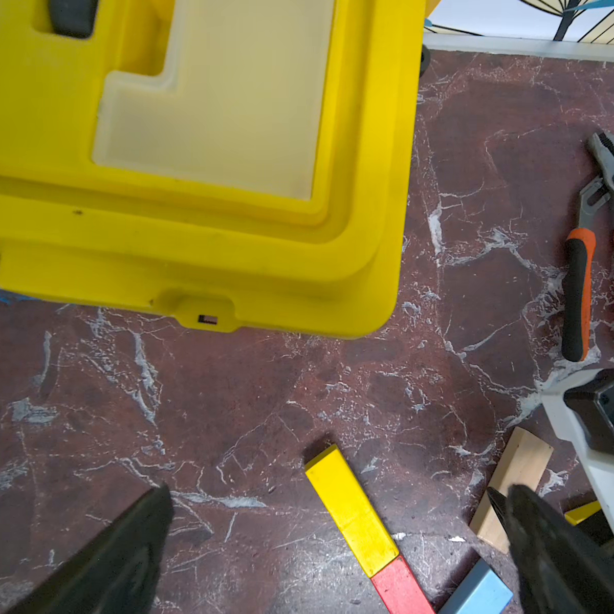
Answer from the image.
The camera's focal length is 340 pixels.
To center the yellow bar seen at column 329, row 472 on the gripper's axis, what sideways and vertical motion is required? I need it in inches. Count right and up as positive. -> -0.2, -5.4
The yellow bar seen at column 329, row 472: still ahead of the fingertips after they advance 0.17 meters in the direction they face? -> nope
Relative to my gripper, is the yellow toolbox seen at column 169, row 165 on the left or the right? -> left
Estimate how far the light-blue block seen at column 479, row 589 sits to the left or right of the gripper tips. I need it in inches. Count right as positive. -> 4.4
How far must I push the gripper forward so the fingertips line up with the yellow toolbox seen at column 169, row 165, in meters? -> 0.053
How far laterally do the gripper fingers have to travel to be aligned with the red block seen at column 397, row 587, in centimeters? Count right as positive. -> 4.6
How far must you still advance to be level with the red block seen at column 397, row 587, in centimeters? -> 8.2
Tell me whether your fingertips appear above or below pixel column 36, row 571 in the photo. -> above
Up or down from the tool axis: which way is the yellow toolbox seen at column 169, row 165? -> up
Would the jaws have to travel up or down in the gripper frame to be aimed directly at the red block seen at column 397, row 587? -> down
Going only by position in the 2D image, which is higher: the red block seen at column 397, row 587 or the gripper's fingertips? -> the gripper's fingertips
